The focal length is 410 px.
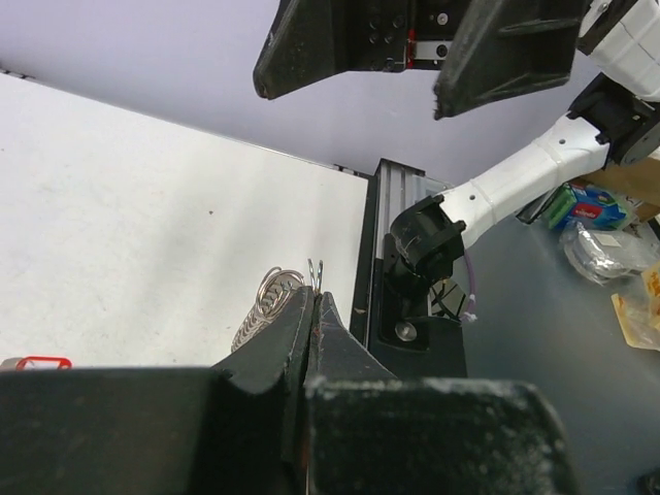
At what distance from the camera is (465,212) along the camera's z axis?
468mm

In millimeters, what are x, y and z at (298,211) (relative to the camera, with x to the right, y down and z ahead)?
(-47, -65, 655)

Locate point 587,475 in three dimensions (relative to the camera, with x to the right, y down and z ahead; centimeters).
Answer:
(31.1, 26.8, 48.0)

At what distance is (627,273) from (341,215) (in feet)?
1.655

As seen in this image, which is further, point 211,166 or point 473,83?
point 211,166

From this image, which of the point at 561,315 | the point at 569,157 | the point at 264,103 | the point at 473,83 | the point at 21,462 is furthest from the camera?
the point at 264,103

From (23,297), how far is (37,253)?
0.066 m

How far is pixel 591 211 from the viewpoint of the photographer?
75.5 centimetres

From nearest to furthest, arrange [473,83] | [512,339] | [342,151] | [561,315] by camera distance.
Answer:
1. [473,83]
2. [512,339]
3. [561,315]
4. [342,151]

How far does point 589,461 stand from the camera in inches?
19.39

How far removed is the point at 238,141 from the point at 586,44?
0.557 m

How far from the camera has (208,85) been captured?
72.8 centimetres

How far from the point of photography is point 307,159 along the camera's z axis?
76.8 cm

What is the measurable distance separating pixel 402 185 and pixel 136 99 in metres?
0.533

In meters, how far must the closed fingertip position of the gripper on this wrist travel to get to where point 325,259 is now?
0.454

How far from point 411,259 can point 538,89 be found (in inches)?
13.40

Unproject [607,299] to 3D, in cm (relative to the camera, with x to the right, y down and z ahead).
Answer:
(49.1, 8.3, 70.3)

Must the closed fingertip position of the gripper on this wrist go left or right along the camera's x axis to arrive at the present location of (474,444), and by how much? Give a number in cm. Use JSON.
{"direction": "right", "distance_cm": 1.6}

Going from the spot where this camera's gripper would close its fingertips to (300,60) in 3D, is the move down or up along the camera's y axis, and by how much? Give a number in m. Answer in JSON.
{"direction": "up", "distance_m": 0.110}

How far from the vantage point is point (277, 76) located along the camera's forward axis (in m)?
0.191

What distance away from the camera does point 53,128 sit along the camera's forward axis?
0.645 metres

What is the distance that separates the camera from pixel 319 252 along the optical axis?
1.999 feet

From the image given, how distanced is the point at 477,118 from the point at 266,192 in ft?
1.291

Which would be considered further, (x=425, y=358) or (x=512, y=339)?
(x=512, y=339)

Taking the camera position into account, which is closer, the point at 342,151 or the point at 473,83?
the point at 473,83

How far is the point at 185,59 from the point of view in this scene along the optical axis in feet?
2.293

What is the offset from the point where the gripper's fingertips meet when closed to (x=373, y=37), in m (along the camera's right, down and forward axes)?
(0.029, -0.127, 0.057)
